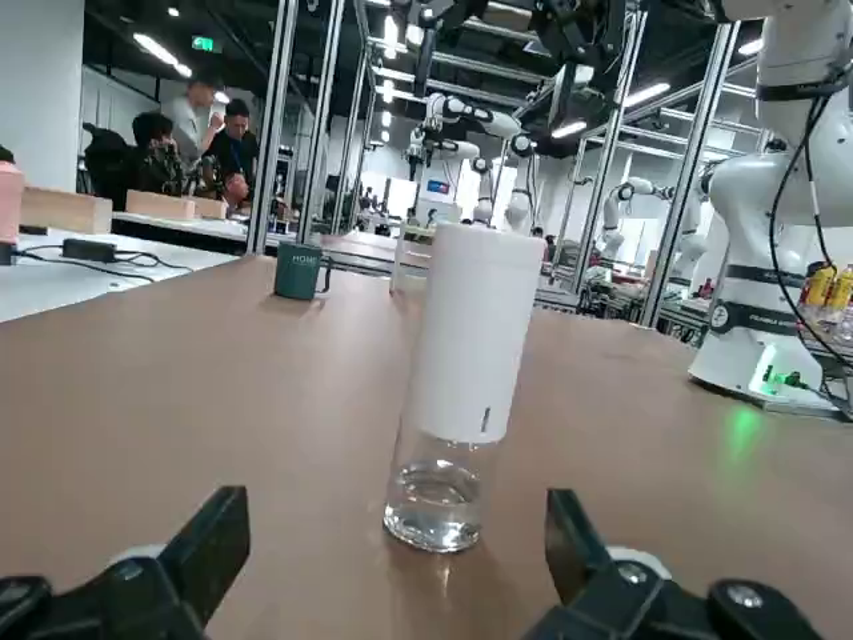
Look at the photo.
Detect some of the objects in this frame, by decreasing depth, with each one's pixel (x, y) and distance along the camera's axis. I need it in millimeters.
1. wooden box: [151, 204], 2170 mm
2. wooden box: [73, 212], 1326 mm
3. pink bottle: [11, 179], 1003 mm
4. black power adapter: [72, 248], 987 mm
5. dark green mug: [297, 266], 936 mm
6. black power adapter: [8, 252], 824 mm
7. white cylindrical bottle: [483, 283], 253 mm

